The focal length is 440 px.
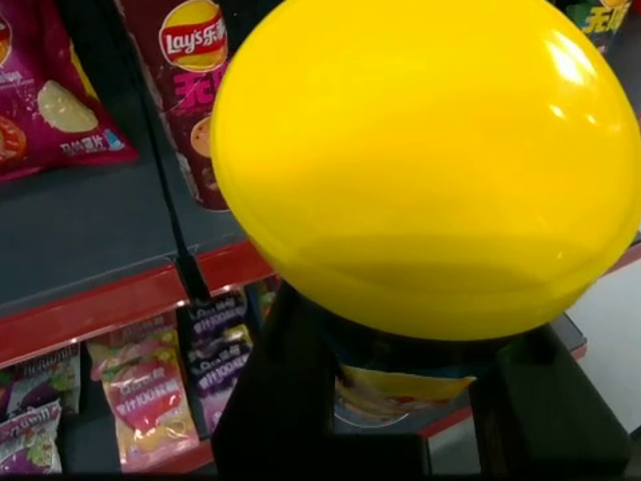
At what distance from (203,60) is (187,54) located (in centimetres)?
1.1

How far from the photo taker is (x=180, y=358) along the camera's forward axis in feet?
2.439

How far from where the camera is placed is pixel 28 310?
1.171ft

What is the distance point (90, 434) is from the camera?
69.0 cm

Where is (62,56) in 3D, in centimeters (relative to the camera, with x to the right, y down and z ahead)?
(-25.3, -18.1, 45.8)

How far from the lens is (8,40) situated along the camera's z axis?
1.371 feet

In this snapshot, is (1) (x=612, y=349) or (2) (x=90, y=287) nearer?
(2) (x=90, y=287)

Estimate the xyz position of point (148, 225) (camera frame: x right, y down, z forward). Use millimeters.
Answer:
(-153, -13, 410)

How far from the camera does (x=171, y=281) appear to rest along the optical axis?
38.0cm

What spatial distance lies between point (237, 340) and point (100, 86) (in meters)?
0.428

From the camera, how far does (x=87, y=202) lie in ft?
1.436

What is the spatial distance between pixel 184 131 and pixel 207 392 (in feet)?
1.593

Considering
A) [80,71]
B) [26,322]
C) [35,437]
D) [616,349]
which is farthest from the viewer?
[616,349]

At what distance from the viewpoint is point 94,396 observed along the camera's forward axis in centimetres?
72.2

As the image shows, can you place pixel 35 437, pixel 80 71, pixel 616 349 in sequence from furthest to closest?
1. pixel 616 349
2. pixel 35 437
3. pixel 80 71

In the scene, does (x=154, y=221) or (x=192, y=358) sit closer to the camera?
(x=154, y=221)

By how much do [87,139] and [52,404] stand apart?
454 millimetres

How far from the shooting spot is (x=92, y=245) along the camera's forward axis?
15.63 inches

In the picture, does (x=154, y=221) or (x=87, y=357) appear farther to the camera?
(x=87, y=357)

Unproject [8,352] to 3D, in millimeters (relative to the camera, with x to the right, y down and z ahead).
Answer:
(-243, 88, 364)

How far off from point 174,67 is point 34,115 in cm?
20.0

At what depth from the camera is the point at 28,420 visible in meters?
0.681

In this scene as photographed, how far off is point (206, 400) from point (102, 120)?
442 mm
